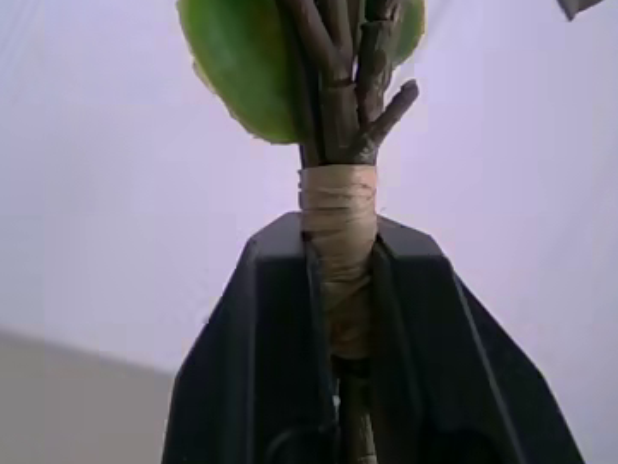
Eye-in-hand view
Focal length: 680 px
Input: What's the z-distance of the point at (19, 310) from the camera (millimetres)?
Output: Its depth is about 604 millimetres.
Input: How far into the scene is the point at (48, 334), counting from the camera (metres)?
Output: About 0.626 metres.
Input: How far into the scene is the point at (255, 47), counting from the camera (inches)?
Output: Looks like 3.7 inches.
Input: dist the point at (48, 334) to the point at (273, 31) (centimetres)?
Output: They're about 59.7 centimetres apart.
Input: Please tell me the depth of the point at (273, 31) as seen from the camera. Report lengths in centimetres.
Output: I'd estimate 9.4 centimetres.
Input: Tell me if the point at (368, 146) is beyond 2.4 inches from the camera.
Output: Yes
